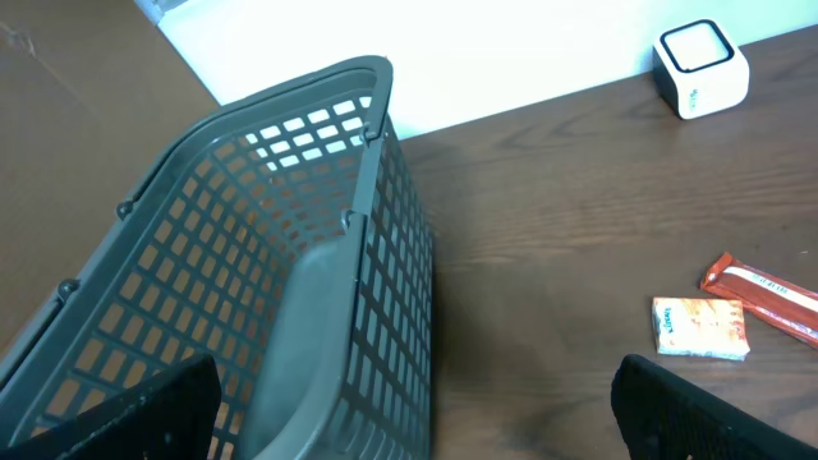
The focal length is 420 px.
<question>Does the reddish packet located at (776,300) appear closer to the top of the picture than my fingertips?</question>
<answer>Yes.</answer>
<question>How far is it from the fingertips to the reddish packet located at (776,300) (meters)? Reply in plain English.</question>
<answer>From the end effector fingertips to the reddish packet located at (776,300) it is 0.447m.</answer>
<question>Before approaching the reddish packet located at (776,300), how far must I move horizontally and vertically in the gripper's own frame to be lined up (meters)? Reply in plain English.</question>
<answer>The in-plane displacement from the gripper axis to the reddish packet located at (776,300) amounts to 0.340m to the right and 0.156m down.</answer>
